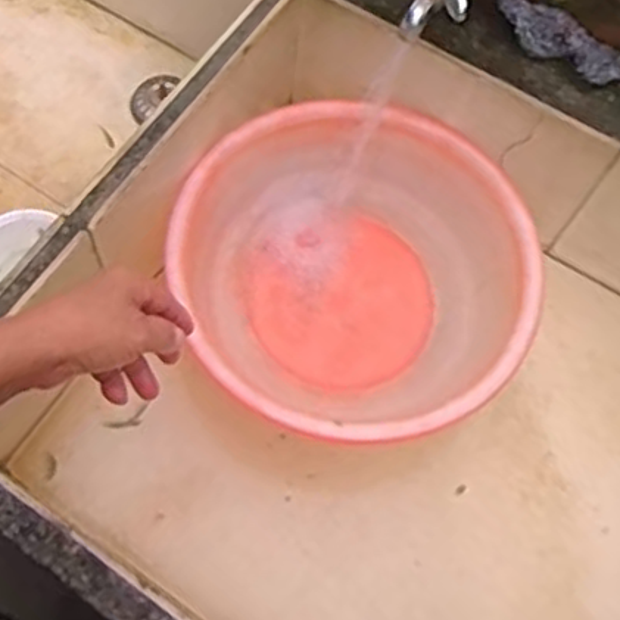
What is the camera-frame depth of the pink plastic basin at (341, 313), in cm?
81.3
